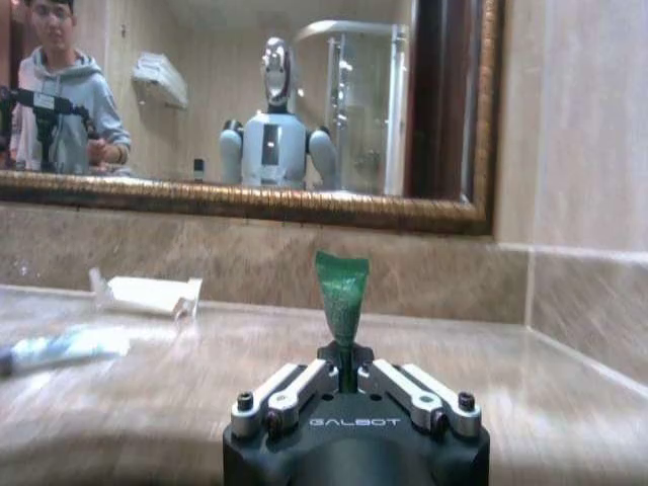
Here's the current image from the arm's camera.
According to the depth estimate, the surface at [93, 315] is 0.52 meters from the camera.
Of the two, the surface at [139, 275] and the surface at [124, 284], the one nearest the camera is the surface at [124, 284].
